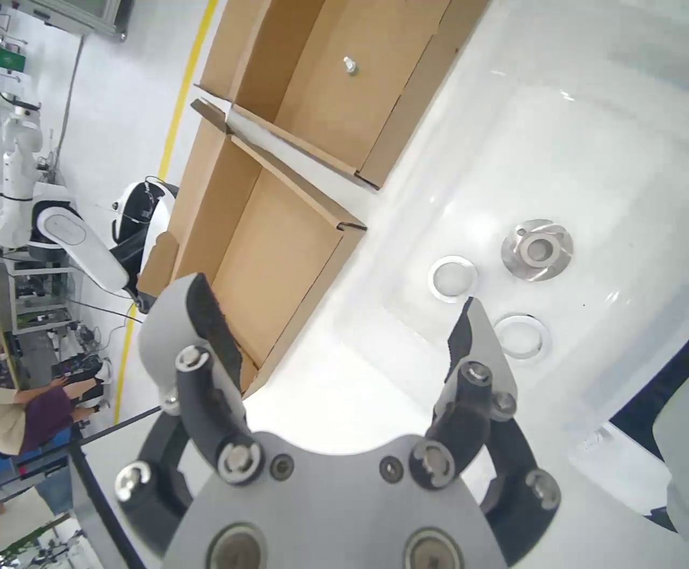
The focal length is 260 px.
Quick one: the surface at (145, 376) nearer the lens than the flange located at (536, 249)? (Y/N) N
